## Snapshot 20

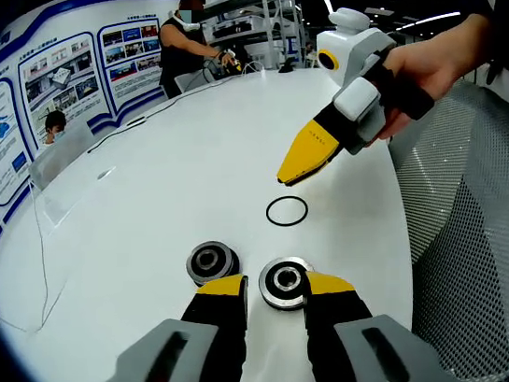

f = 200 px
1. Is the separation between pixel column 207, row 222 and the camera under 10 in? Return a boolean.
true
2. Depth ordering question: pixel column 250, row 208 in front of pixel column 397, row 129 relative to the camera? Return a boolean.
false
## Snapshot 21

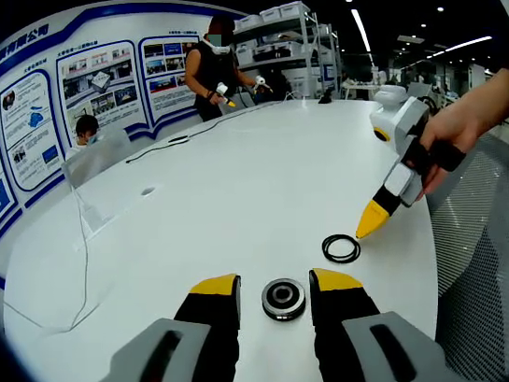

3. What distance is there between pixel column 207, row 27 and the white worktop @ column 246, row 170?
Approximately 118.4 in.
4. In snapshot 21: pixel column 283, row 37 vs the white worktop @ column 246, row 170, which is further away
It would be pixel column 283, row 37.
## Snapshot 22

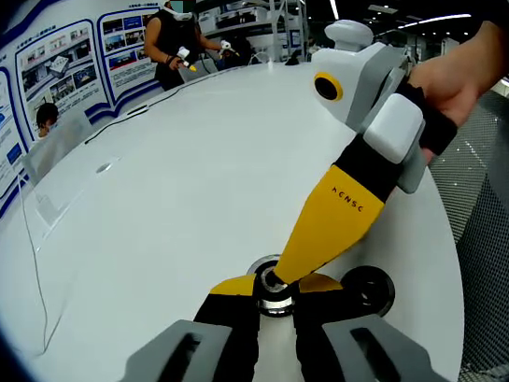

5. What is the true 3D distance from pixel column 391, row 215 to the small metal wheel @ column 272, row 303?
I get 5.7 in.
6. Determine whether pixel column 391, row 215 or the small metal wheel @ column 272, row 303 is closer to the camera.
The small metal wheel @ column 272, row 303 is closest.
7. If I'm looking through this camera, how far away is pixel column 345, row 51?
About 4.1 in.
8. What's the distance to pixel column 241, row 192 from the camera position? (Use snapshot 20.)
I'd say 9.9 in.
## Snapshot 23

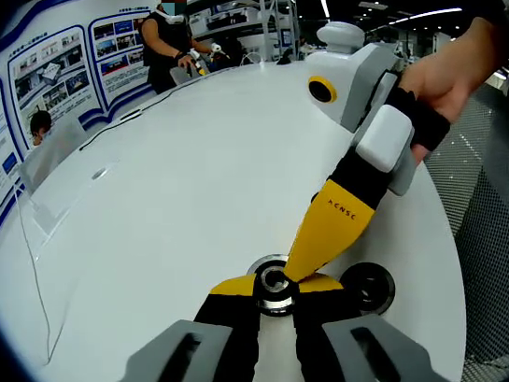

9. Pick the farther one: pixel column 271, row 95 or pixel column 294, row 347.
Pixel column 271, row 95 is further away.
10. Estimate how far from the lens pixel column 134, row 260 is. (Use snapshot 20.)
7.4 in or so.
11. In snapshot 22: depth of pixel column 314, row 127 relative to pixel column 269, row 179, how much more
Pixel column 314, row 127 is 3.6 in farther back.
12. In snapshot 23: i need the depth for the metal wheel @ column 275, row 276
Approximately 4.9 in.
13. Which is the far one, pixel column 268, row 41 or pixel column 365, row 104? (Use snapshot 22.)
Pixel column 268, row 41 is further.
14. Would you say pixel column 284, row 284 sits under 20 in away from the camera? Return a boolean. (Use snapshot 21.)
true
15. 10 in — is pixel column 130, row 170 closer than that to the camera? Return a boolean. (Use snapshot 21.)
false
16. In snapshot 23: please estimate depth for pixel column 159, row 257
Roughly 6.8 in.
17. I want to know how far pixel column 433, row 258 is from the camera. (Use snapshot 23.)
It's about 4.5 in away.
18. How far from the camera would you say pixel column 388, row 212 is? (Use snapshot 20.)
It's roughly 6.9 in from the lens.
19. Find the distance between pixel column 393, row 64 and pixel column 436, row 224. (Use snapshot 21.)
Close to 275.2 in.
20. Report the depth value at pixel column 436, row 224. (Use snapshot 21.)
I'd say 8.5 in.
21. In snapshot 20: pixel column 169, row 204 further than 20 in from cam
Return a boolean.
false
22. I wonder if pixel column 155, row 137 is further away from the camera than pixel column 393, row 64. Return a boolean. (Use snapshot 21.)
false
